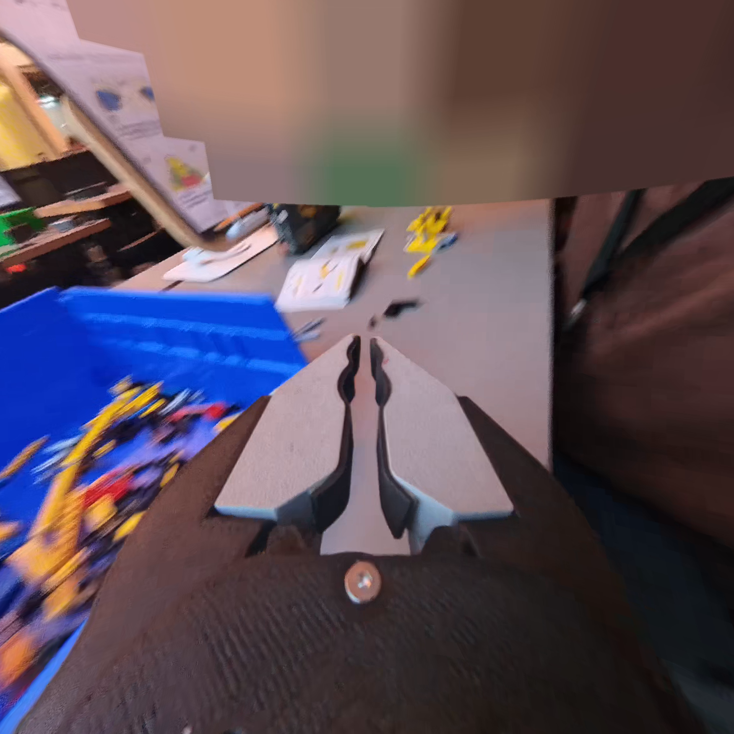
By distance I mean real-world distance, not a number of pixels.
- Euclidean point x=701, y=249–point x=313, y=585: 24 cm.
- Euclidean point x=37, y=694–point x=30, y=546: 14 cm.
- Euclidean point x=398, y=216–point x=584, y=535: 62 cm.
- depth excess of point x=398, y=216 over point x=139, y=446: 33 cm.
- point x=701, y=249 compared to point x=313, y=585, nearer: Point x=313, y=585.
- sensor-to-point x=30, y=546 distance: 19 cm.
- depth of point x=37, y=694: 10 cm.
- point x=584, y=535 z-depth: 6 cm.
